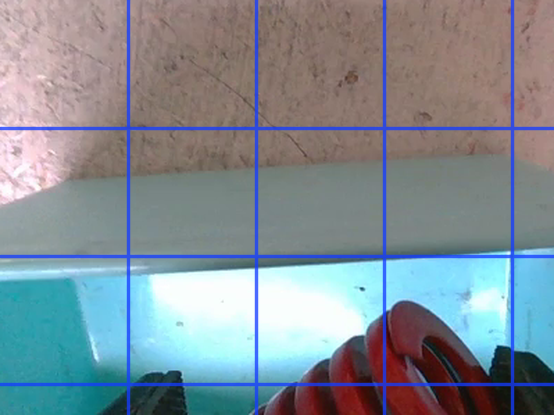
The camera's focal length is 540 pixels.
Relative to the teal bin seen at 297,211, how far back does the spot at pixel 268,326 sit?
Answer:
It's 65 millimeters deeper.
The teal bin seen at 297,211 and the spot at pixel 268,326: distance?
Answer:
The distance is about 74 millimeters.
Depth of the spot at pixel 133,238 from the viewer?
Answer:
Roughly 91 millimeters.
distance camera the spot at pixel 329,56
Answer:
I'd say 137 millimeters.
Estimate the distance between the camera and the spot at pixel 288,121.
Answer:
The camera is 143 millimeters from the spot at pixel 288,121.
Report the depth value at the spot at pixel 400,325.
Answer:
82 millimeters from the camera.
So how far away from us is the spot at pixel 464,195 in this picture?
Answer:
The spot at pixel 464,195 sits about 101 millimeters away.
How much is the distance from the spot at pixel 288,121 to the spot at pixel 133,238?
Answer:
Best guess: 65 millimeters.
